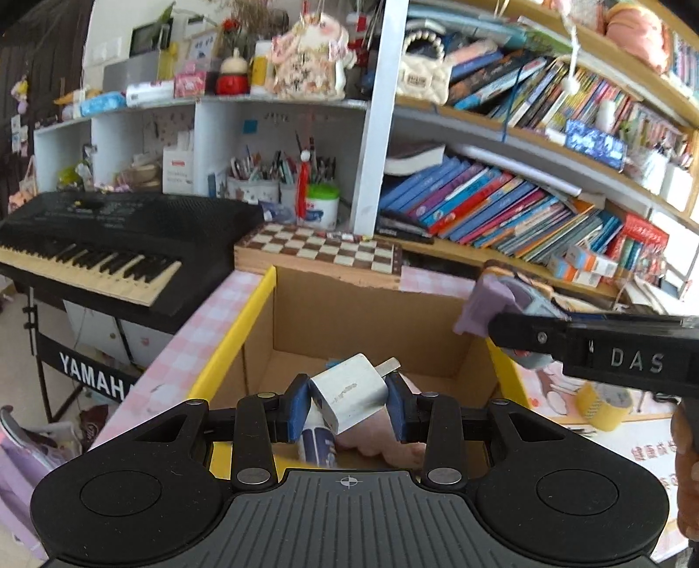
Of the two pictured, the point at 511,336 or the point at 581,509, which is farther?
the point at 511,336

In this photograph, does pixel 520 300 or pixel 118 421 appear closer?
pixel 520 300

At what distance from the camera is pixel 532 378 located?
406 mm

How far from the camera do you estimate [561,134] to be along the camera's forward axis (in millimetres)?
497

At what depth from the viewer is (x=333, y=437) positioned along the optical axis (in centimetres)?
26.8

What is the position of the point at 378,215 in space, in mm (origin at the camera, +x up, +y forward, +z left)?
(177, 653, -56)

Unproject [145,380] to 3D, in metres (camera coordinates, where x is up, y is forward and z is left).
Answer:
(-0.089, 0.309, 0.233)

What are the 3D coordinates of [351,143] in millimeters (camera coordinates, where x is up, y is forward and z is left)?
(407, 773, -1)

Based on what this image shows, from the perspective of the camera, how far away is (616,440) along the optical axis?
30.5 centimetres

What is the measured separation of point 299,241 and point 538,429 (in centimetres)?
53.0

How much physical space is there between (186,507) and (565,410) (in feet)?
1.502

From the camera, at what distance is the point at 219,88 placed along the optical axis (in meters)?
0.542

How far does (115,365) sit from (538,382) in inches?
53.31

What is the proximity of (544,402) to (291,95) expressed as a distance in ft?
2.092

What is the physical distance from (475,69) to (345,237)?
0.440 meters

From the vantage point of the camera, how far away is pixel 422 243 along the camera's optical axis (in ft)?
2.172

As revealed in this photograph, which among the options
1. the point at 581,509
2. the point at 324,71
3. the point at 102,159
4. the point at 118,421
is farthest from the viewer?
the point at 102,159

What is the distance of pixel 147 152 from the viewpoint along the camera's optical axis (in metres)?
0.851

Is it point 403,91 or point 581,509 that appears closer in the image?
point 581,509

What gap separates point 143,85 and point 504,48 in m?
0.838

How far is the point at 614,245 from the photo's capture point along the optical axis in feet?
2.042

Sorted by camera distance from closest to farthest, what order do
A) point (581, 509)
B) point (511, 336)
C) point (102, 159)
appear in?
point (581, 509), point (511, 336), point (102, 159)

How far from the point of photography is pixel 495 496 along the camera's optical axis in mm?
51
